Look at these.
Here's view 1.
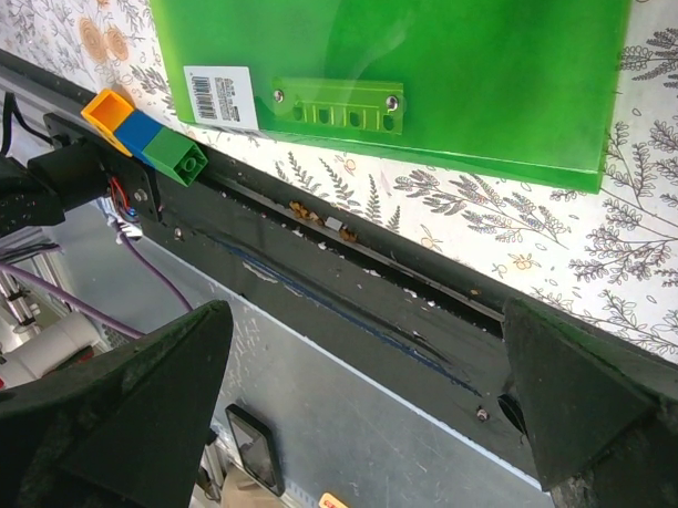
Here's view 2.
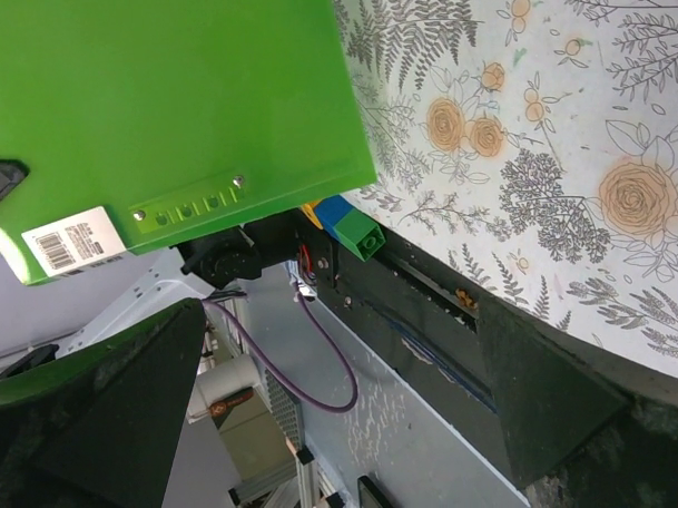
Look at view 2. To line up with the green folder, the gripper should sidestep left.
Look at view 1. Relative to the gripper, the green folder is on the right.
